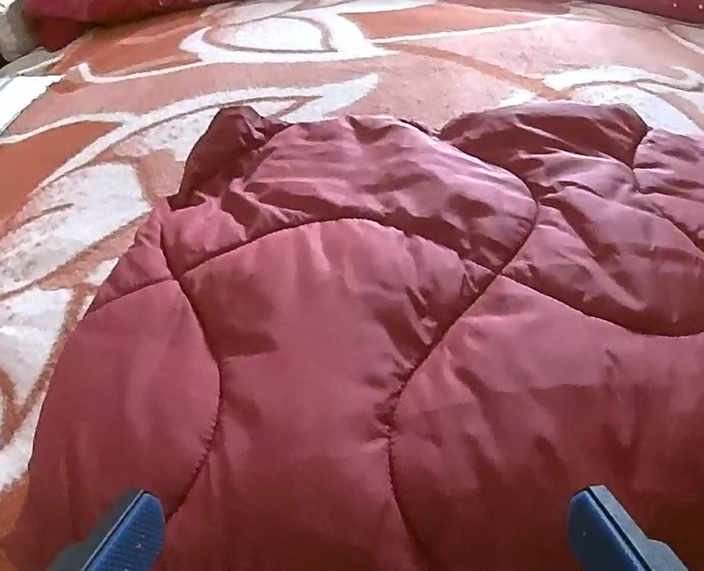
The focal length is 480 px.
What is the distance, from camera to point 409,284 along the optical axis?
184 millimetres

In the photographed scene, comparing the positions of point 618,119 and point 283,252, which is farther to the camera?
point 618,119

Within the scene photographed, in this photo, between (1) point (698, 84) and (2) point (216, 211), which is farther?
(1) point (698, 84)

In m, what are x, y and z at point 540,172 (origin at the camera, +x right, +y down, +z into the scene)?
(0.100, -0.063, 0.239)

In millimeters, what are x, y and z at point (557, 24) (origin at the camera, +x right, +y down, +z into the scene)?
(353, -477, 708)

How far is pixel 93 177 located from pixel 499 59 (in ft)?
1.735

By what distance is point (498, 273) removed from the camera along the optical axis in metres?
0.191

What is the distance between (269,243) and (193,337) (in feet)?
0.182

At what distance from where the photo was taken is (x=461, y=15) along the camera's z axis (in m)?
0.739

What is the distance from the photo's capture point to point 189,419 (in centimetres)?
15.0

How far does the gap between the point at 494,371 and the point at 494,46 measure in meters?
0.630

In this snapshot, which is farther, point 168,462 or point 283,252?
point 283,252

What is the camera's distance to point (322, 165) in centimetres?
26.4

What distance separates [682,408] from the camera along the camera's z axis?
0.429 ft

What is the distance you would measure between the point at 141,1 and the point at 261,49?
0.527 meters

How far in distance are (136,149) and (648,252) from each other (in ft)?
1.670

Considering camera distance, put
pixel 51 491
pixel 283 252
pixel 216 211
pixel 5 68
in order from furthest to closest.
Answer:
pixel 5 68, pixel 216 211, pixel 283 252, pixel 51 491

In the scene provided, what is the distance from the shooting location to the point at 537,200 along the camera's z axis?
0.745 feet

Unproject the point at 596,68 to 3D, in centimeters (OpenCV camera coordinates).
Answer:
(34.4, -32.6, 57.9)

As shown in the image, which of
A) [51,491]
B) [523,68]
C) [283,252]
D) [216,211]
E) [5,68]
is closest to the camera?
[51,491]

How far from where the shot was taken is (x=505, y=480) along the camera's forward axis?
0.414ft

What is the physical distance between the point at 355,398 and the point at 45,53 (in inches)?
49.92

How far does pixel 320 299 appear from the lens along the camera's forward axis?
17.9 centimetres
